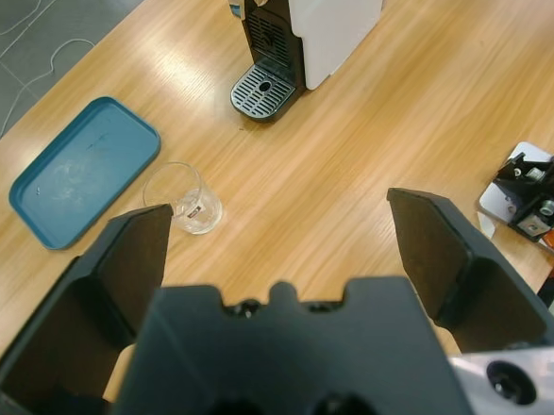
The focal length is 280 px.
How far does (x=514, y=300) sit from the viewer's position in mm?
62

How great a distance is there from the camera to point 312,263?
35.7 centimetres

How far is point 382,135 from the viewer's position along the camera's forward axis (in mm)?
401

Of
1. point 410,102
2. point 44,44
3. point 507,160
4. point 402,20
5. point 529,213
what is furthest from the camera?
point 44,44

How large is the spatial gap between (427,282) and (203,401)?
0.078 metres

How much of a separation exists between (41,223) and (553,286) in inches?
28.01

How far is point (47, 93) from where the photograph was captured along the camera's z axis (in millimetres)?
532

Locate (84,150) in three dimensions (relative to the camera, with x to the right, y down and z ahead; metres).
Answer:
(-0.317, -0.093, 0.470)

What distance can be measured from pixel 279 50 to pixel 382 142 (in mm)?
185

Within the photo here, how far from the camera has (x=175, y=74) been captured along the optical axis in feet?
1.636

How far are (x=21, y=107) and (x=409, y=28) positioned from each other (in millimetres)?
2106

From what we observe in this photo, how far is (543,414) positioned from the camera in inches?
1.52

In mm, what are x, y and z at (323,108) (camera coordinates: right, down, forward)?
(70, -148, 430)

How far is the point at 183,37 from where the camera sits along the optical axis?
525 mm

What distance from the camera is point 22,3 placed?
203.3 cm

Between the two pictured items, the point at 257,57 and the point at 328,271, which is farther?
the point at 257,57

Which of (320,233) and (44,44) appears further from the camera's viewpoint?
(44,44)
